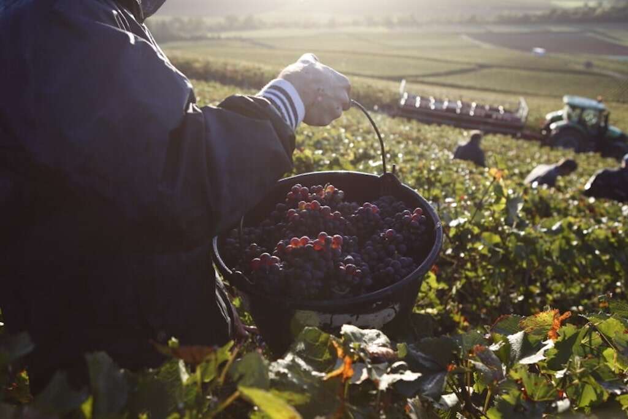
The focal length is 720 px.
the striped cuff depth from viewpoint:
107.0 cm
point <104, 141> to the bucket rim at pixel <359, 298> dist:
40.2 cm
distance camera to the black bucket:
102.7 cm
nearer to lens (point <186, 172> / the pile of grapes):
Point <186, 172>
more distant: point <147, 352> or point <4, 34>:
Point <147, 352>
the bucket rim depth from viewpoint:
100.4 cm
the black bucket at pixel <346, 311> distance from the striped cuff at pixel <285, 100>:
32.2 cm
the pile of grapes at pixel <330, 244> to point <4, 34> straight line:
52.5 cm
